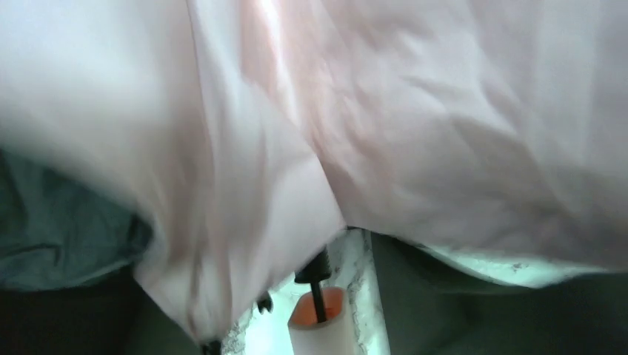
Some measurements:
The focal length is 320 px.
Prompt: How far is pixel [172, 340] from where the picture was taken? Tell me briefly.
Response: Approximately 8.2 cm.

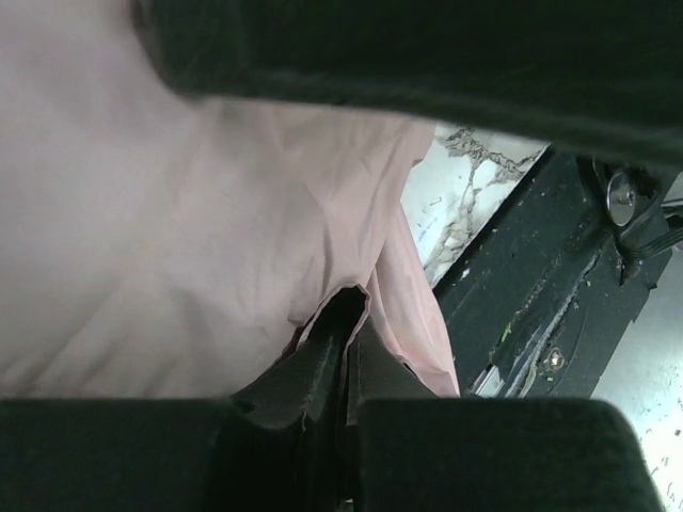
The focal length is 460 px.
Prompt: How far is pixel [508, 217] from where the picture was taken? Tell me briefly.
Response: Approximately 20.7 cm.

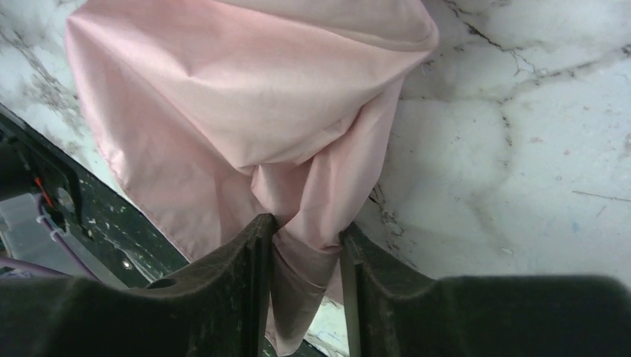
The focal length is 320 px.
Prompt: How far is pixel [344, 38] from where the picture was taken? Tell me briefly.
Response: Approximately 10.0 cm.

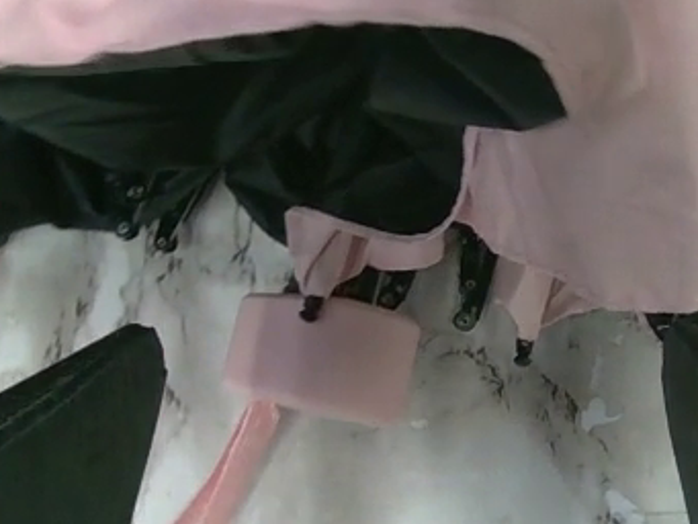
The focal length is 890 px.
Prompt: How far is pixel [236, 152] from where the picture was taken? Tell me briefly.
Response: Approximately 17.7 cm.

